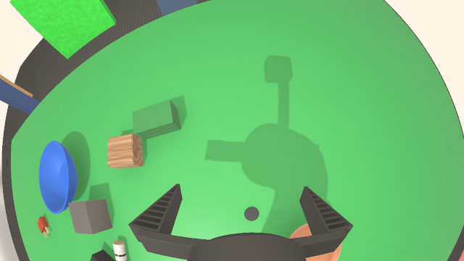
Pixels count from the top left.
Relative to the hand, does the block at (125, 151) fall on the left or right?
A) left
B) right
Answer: A
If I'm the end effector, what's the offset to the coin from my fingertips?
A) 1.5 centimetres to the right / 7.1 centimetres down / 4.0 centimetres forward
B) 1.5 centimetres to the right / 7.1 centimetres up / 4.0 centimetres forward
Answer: A
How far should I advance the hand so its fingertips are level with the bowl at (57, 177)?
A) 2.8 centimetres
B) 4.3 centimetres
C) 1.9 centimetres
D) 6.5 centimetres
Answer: B
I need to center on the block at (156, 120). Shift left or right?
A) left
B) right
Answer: A
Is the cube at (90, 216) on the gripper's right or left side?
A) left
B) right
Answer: A
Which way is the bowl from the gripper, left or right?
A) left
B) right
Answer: A
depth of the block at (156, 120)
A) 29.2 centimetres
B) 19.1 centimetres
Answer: B
